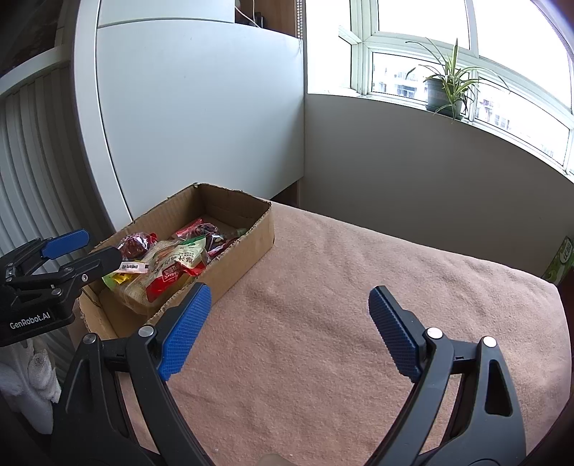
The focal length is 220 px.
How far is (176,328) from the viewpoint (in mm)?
74

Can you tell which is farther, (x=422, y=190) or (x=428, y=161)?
(x=422, y=190)

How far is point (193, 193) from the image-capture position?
13.72 inches

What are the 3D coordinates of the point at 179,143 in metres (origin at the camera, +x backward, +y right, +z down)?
(-0.369, -0.211, -0.160)

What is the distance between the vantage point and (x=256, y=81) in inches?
18.59

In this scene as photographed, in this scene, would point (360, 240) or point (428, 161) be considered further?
point (428, 161)

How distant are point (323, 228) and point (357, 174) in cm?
45.1

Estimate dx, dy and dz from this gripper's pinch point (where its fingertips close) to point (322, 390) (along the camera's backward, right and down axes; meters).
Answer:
(-0.028, 0.030, 0.110)

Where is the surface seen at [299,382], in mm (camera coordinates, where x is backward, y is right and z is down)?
(-165, 10, 142)

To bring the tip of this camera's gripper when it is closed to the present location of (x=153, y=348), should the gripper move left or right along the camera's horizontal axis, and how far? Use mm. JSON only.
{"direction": "left", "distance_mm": 52}

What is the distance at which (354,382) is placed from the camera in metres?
0.159

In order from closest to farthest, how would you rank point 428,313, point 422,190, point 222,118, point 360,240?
point 428,313 < point 360,240 < point 222,118 < point 422,190

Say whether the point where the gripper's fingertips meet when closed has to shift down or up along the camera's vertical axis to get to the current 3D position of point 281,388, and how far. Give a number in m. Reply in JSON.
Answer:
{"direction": "down", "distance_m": 0.110}

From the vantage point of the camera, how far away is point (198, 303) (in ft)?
0.320

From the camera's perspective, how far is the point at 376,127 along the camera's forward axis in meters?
0.596

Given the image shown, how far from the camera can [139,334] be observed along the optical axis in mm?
64

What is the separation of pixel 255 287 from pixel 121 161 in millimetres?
298

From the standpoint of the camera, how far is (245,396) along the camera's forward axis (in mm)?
152

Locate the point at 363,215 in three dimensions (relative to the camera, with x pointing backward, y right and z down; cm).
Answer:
(-77.8, 27.5, -4.2)

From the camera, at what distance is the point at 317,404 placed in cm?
14.5

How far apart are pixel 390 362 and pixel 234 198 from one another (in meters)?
0.292

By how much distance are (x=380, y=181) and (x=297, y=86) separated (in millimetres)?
418

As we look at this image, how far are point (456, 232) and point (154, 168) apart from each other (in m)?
0.865

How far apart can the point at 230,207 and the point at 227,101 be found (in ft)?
0.890

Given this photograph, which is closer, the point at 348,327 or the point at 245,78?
the point at 348,327

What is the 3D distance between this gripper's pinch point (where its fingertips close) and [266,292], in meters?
0.129

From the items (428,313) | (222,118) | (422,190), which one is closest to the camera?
(428,313)
